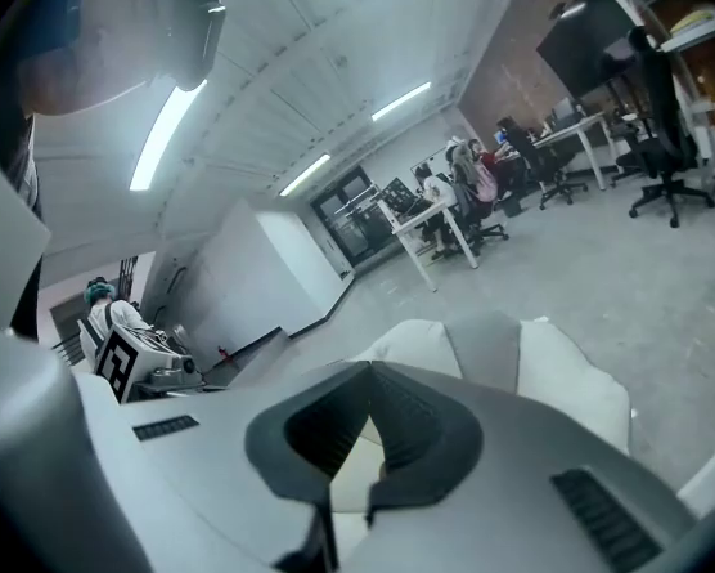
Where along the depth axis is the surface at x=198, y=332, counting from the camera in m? 4.67 metres
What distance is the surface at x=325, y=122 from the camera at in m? 2.64 metres
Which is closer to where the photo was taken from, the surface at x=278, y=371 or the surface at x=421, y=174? the surface at x=421, y=174
